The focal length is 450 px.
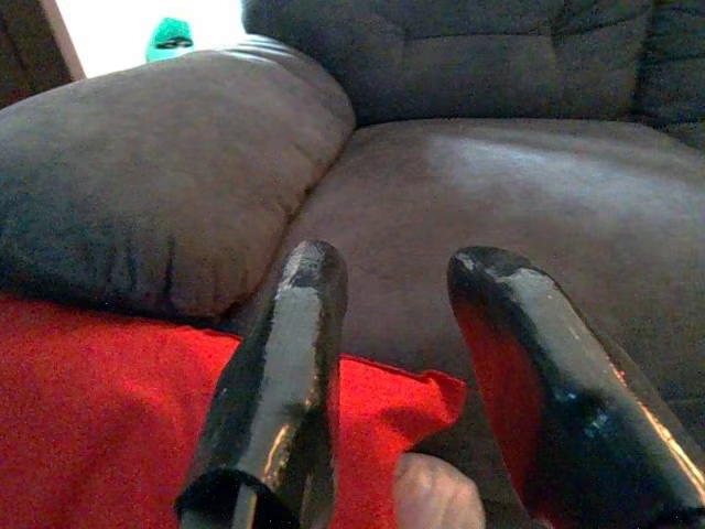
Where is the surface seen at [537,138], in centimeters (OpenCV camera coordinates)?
(24.3, -15.3, 58.0)

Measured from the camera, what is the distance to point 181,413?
26.5 centimetres

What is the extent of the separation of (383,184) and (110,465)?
1.175ft

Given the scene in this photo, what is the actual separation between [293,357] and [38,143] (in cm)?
35.3

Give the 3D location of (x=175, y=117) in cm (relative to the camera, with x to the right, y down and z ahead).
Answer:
(-15.4, -12.0, 38.7)

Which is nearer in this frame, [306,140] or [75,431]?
[75,431]

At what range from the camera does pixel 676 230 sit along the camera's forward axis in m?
0.398

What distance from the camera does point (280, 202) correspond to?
0.433 m

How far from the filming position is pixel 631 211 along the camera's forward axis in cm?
42.1

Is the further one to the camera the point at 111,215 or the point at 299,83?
the point at 299,83

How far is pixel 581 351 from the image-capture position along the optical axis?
0.060 metres

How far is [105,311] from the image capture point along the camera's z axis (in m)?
0.337

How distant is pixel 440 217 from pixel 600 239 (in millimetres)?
143

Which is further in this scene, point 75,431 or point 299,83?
point 299,83

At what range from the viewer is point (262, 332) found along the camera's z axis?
6.4cm

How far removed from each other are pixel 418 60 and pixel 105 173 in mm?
536

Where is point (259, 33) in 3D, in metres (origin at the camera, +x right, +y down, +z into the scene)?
(-0.155, -0.371, 0.744)

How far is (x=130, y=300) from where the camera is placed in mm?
330

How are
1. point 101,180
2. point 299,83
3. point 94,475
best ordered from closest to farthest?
point 94,475 → point 101,180 → point 299,83

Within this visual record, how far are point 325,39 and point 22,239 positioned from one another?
1.789 ft

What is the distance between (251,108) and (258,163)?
0.092 meters

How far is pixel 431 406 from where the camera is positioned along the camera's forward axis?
28.5 centimetres

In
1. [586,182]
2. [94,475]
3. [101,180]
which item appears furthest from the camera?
[586,182]
